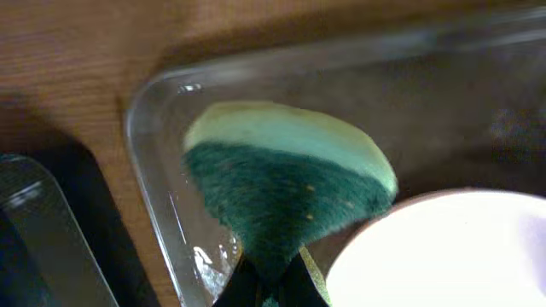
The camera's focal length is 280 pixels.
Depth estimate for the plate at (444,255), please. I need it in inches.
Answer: 7.8
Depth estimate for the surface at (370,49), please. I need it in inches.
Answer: 6.3
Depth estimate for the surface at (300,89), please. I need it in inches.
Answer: 6.8
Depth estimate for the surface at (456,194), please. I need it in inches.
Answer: 6.9
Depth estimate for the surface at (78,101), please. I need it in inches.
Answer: 7.9
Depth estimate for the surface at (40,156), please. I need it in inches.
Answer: 7.0
